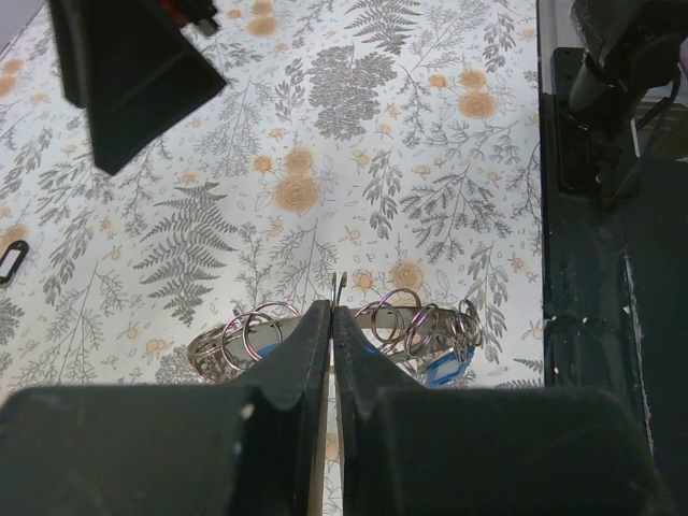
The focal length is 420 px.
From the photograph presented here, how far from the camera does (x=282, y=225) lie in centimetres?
41.1

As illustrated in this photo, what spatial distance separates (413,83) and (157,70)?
0.358 meters

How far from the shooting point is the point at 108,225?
0.432 metres

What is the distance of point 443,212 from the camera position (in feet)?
1.314

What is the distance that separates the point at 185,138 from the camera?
47.7 cm

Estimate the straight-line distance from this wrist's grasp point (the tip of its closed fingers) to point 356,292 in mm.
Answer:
223

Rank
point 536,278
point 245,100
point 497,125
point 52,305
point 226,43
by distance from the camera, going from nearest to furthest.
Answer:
point 536,278
point 52,305
point 497,125
point 245,100
point 226,43

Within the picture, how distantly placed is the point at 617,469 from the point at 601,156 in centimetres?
45.5

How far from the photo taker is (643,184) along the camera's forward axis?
1.290 feet

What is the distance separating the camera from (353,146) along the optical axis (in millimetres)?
448

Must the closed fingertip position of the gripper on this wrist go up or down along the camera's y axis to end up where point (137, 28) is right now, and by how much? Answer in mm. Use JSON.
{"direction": "up", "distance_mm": 118}

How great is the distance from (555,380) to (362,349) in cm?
28.6

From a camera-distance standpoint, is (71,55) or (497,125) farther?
(497,125)

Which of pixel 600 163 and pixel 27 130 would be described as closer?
pixel 600 163

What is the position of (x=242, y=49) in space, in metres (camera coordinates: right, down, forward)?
(-0.120, -0.273, 0.539)

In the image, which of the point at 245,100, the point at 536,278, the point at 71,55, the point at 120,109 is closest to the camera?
the point at 120,109

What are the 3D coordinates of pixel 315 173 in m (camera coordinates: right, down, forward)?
(-0.021, -0.091, 0.436)

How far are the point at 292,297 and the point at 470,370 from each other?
0.160 metres

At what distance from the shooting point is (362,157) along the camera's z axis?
1.442ft

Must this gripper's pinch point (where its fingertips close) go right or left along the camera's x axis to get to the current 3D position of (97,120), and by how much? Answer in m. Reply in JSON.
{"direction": "left", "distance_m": 0.111}

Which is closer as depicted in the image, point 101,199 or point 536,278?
point 536,278

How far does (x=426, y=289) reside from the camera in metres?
0.367

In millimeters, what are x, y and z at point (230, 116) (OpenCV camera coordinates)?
(-121, -168, 486)

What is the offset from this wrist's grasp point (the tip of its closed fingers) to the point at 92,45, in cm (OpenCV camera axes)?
(-10.1, -10.9, 2.6)

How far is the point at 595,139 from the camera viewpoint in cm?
41.2

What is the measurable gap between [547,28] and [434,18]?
13.6 cm

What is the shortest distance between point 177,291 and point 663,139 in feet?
1.624
